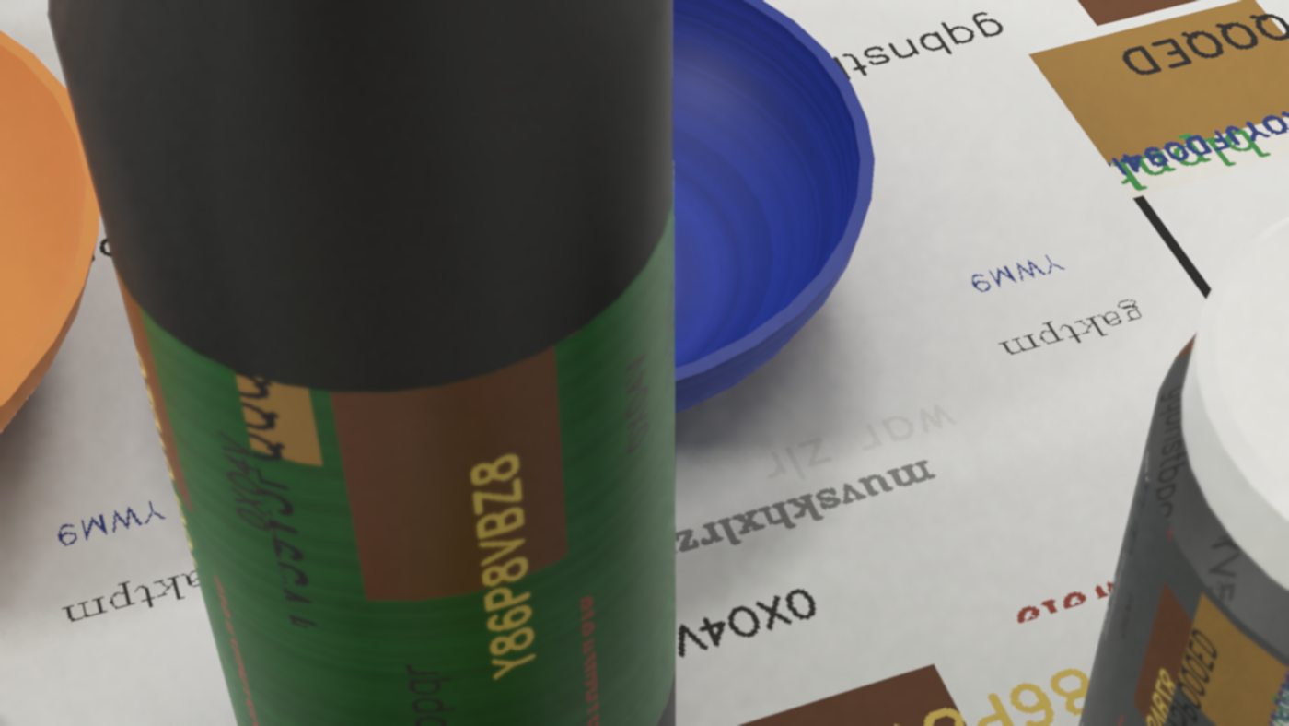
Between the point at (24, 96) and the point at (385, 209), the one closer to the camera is the point at (385, 209).
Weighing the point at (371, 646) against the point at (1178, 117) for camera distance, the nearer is the point at (371, 646).
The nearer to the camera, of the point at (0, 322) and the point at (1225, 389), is the point at (1225, 389).
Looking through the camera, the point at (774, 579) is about four hundred forty-two millimetres away.
